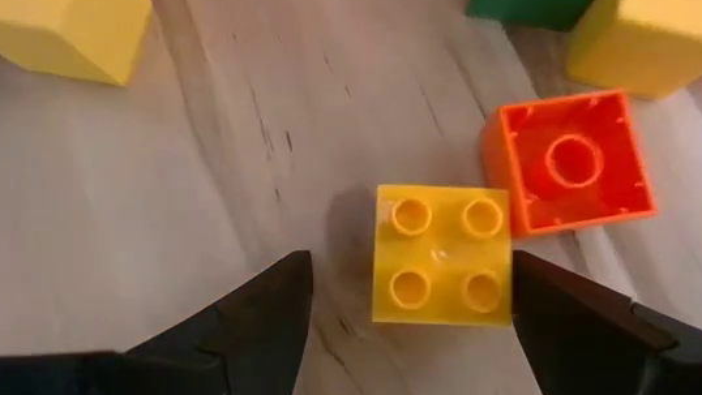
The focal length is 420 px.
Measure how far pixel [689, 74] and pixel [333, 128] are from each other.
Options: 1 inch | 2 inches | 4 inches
4 inches
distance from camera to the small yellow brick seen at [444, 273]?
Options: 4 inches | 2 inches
4 inches
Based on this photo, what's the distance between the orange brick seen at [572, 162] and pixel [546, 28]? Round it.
2 inches
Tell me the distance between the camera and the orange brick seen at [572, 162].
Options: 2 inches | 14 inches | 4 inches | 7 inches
4 inches
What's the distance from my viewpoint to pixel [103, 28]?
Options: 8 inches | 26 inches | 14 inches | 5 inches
5 inches
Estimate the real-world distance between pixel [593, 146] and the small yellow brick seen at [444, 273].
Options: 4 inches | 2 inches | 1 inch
2 inches
